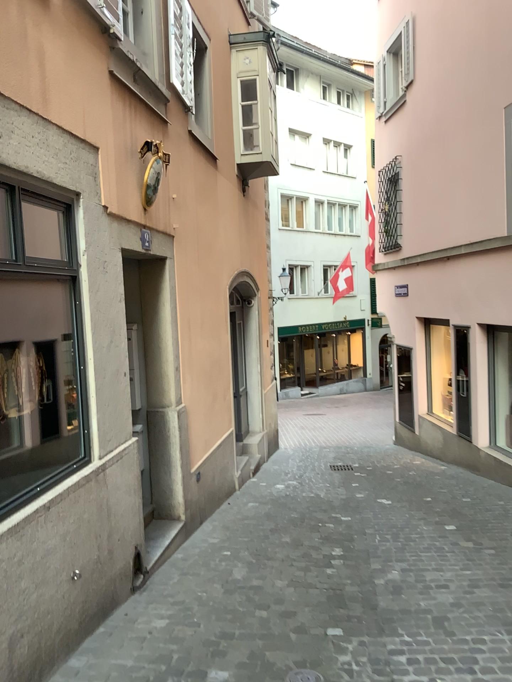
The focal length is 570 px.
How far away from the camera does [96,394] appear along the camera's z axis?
12.0 ft

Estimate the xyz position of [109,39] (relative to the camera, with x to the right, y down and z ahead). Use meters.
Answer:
(-1.01, -2.04, 3.89)

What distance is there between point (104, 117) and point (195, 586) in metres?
3.33

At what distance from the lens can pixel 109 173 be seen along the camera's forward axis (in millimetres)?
3879

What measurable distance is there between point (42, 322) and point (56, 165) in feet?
2.93

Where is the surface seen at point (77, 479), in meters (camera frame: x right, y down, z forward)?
(-1.01, 0.79, 3.20)

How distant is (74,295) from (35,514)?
4.46ft

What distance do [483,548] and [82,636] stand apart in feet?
10.5

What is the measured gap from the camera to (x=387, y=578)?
13.7ft

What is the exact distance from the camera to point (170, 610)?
3.73m

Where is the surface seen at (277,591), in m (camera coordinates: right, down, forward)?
(0.14, 1.76, 3.99)

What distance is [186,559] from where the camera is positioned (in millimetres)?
4676

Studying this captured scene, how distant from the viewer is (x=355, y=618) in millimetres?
3561

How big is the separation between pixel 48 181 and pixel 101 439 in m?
1.62

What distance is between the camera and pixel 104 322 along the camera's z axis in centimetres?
378

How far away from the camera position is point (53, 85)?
10.4 ft

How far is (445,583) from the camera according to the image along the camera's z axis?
160 inches
